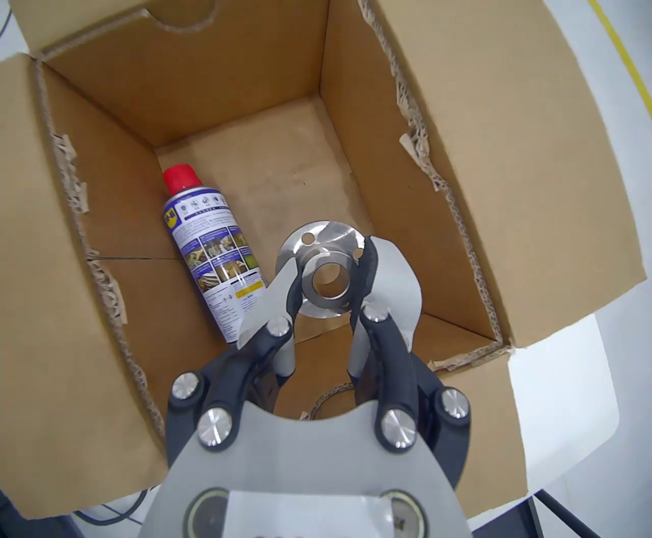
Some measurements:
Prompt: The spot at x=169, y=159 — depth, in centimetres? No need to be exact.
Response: 29 centimetres

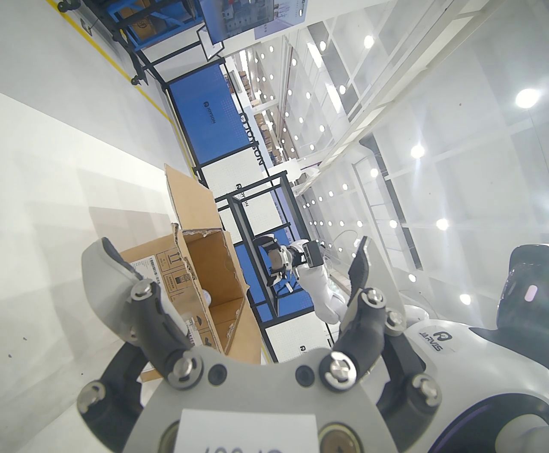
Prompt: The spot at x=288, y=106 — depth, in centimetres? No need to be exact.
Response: 557 centimetres

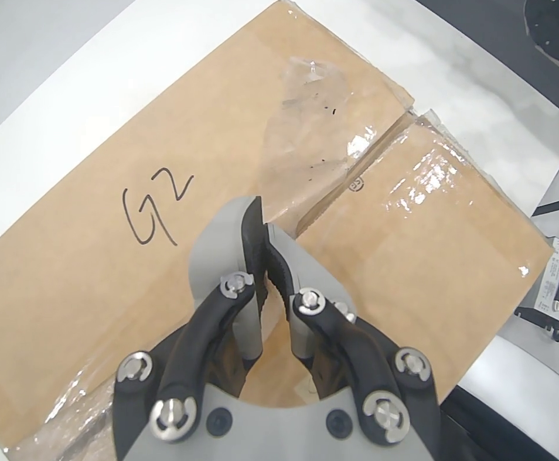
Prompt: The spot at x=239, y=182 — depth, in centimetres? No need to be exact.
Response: 16 centimetres

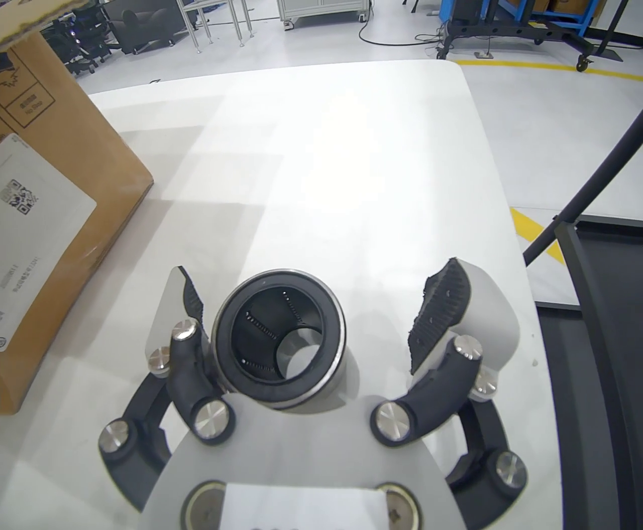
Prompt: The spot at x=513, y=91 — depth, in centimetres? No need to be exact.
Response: 134 centimetres

